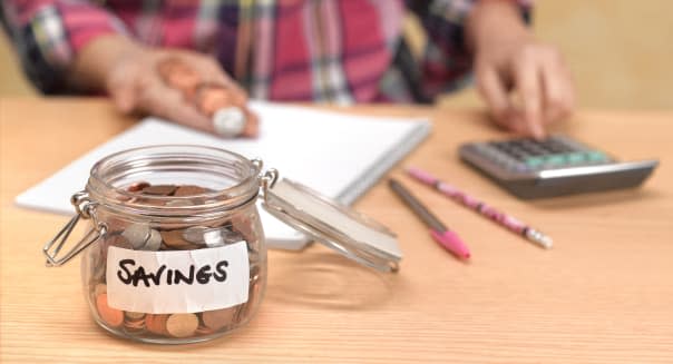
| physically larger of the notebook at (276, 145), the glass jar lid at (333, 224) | the notebook |
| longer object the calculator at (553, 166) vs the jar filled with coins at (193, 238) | the jar filled with coins |
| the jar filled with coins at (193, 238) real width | 4 in |
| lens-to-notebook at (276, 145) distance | 38 in |
